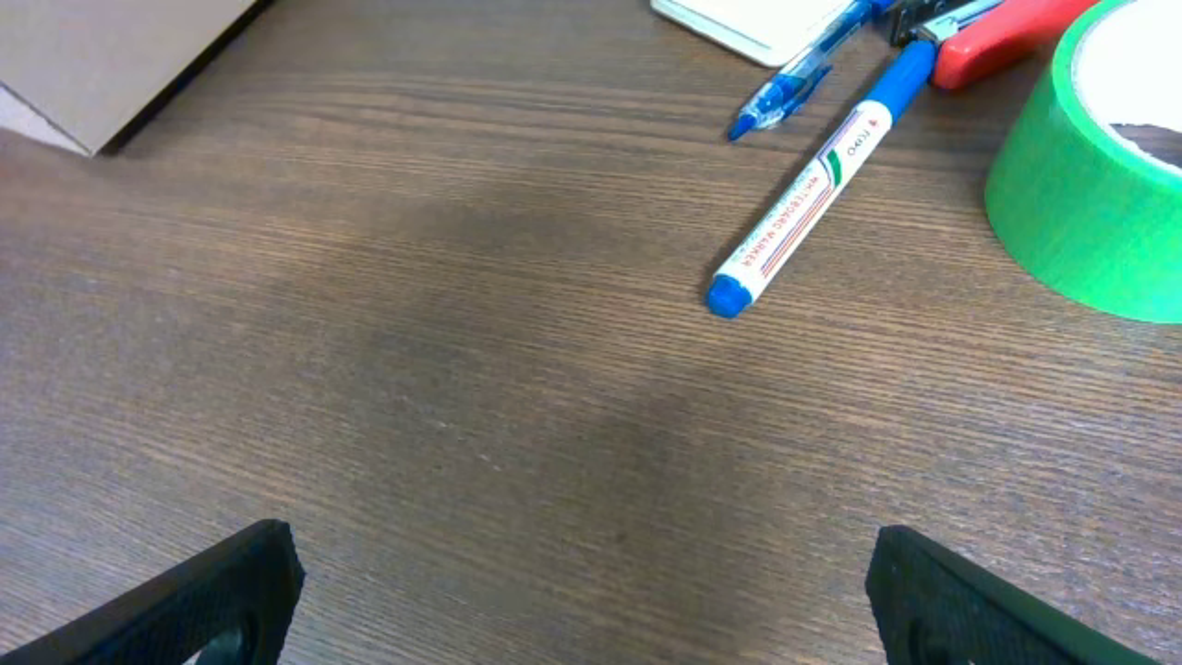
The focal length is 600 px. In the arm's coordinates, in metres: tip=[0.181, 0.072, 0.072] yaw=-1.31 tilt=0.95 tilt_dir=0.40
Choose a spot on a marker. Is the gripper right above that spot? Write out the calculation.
Marker: pixel (745, 276)
Going straight down, the gripper lands at: (643, 601)
Gap right in the picture ≈ 0.039 m
Gap up in the picture ≈ 0.095 m
Picture right, in the arm's axes = (cos(yaw), sin(yaw)) = (cos(-1.31), sin(-1.31)) = (0.258, -0.966)
Picture up, in the arm's axes = (-sin(yaw), cos(yaw)) = (0.966, 0.258)
Move = gap right * picture right + gap up * picture up = 0.039 * (0.258, -0.966) + 0.095 * (0.966, 0.258) = (0.102, -0.013) m
New position = tip + move = (0.181, 0.072) + (0.102, -0.013) = (0.283, 0.059) m
Length of the move = sqrt(0.102^2 + (-0.013)^2) = 0.103 m
Lined up (within 0.02 m)? 0.103 >= 0.02, so no
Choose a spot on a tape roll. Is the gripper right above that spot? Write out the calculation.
Tape roll: pixel (1081, 193)
Going straight down, the gripper lands at: (643, 601)
Gap right in the picture ≈ 0.129 m
Gap up in the picture ≈ 0.099 m
Picture right, in the arm's axes = (cos(yaw), sin(yaw)) = (cos(-1.31), sin(-1.31)) = (0.258, -0.966)
Picture up, in the arm's axes = (-sin(yaw), cos(yaw)) = (0.966, 0.258)
Move = gap right * picture right + gap up * picture up = 0.129 * (0.258, -0.966) + 0.099 * (0.966, 0.258) = (0.129, -0.099) m
New position = tip + move = (0.181, 0.072) + (0.129, -0.099) = (0.310, -0.027) m
Length of the move = sqrt(0.129^2 + (-0.099)^2) = 0.163 m
Lined up (within 0.02 m)? 0.163 >= 0.02, so no
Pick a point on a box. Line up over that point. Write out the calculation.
Box: pixel (96, 54)
Going straight down, the gripper lands at: (643, 601)
Gap right in the picture ≈ -0.260 m
Gap up in the picture ≈ 0.246 m
Picture right, in the arm's axes = (cos(yaw), sin(yaw)) = (cos(-1.31), sin(-1.31)) = (0.258, -0.966)
Picture up, in the arm's axes = (-sin(yaw), cos(yaw)) = (0.966, 0.258)
Move = gap right * picture right + gap up * picture up = -0.260 * (0.258, -0.966) + 0.246 * (0.966, 0.258) = (0.171, 0.315) m
New position = tip + move = (0.181, 0.072) + (0.171, 0.315) = (0.352, 0.387) m
Length of the move = sqrt(0.171^2 + 0.315^2) = 0.358 m
Lined up already (within 0.02 m)? 0.358 >= 0.02, so no
